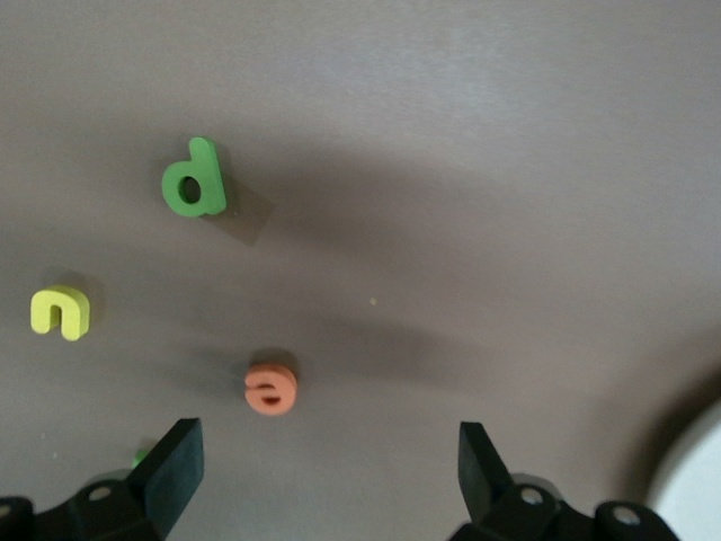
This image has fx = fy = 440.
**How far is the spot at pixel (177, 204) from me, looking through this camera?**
Around 18.8 centimeters.

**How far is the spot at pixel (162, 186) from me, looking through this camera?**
Around 18.6 centimeters.

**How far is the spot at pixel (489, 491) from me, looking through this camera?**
Around 11.4 centimeters.

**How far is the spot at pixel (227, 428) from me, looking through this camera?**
Around 23.3 centimeters.

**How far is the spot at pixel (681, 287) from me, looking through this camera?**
Around 20.4 centimeters.

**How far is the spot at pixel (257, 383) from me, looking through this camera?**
Around 21.5 centimeters.

